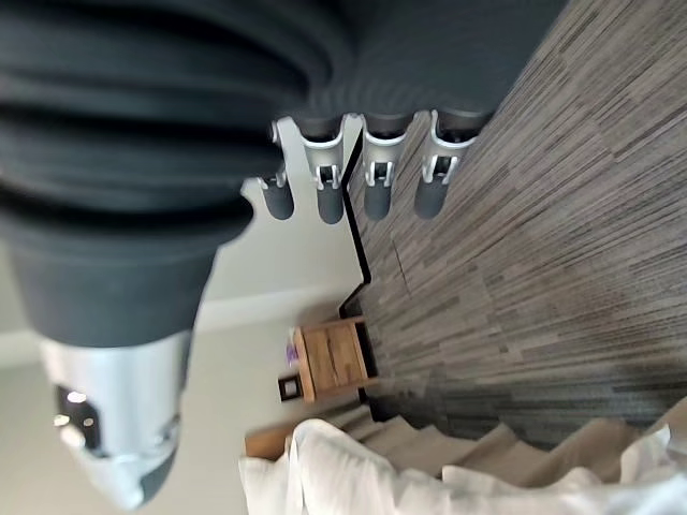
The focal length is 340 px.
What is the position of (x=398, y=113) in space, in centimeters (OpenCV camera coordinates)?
(2.0, -4.6, 9.6)

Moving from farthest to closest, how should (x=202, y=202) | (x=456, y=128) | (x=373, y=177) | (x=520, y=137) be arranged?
(x=520, y=137) > (x=373, y=177) > (x=456, y=128) > (x=202, y=202)

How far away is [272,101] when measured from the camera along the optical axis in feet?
0.213

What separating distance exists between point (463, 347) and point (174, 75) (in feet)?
4.143

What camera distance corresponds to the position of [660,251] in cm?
61.2

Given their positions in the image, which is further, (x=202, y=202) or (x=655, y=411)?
(x=655, y=411)

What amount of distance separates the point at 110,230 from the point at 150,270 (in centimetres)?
1.2

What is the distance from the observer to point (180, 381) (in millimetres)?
113

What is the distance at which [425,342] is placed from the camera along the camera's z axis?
4.623 ft

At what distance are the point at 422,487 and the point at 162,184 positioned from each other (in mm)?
601

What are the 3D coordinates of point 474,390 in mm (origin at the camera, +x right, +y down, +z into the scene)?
(495, 388, 1152)

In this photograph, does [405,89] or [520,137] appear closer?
[405,89]

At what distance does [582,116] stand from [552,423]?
0.737 meters

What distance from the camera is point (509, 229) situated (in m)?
0.927

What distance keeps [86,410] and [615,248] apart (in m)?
0.878

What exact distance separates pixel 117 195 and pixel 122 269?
0.016 meters

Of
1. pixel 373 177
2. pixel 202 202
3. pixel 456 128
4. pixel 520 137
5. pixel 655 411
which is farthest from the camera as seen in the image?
pixel 520 137

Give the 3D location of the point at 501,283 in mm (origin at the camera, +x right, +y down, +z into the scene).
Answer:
(499, 24, 979)

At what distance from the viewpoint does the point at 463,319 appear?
1.159m

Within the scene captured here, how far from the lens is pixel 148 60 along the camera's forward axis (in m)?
0.048

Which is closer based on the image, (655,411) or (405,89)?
(405,89)

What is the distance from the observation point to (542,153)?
0.804 meters

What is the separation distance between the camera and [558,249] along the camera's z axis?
2.624 ft
